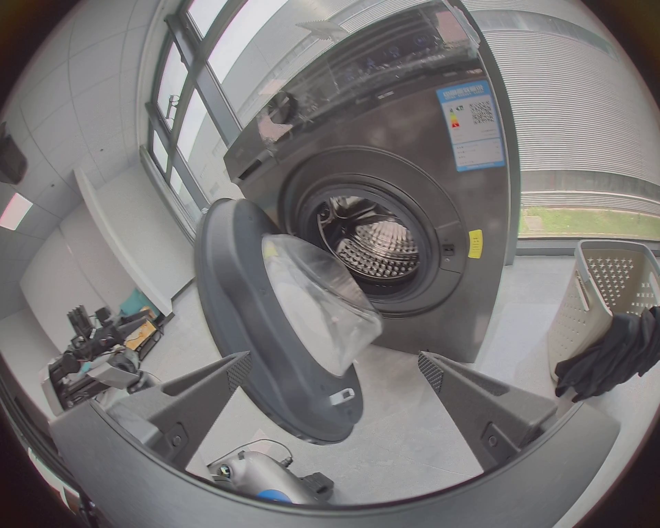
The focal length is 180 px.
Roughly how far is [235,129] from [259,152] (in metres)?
1.196

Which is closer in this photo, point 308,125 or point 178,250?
point 308,125

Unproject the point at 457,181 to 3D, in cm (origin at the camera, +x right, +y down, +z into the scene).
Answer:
(17.5, -11.4, 20.0)

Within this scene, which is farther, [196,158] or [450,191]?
[196,158]

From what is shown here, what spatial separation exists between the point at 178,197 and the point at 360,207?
140.60 inches

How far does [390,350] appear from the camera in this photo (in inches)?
24.96

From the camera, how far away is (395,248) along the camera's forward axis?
608 mm

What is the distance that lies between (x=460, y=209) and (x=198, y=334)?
79.95 inches

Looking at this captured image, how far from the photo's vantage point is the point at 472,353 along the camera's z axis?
1.334 ft

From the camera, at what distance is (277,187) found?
38.1 centimetres

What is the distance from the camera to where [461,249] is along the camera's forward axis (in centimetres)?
25.9

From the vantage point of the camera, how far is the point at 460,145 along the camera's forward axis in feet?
0.553

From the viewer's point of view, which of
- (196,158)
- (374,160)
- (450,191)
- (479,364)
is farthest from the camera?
(196,158)

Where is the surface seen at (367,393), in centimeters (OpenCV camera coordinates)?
(13.2, 45.5, 53.5)

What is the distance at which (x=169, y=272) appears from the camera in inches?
101.04

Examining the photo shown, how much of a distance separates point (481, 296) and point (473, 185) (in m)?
0.225

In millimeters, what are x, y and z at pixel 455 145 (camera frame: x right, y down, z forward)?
(159, -151, 171)

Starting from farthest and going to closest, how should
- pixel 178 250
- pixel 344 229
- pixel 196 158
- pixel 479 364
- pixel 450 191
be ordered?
1. pixel 178 250
2. pixel 196 158
3. pixel 344 229
4. pixel 479 364
5. pixel 450 191

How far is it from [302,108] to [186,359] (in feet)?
6.050

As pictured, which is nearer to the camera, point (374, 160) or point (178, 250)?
point (374, 160)

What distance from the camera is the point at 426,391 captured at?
455mm

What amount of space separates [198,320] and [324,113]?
2.219m

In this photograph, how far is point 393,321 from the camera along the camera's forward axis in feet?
1.615
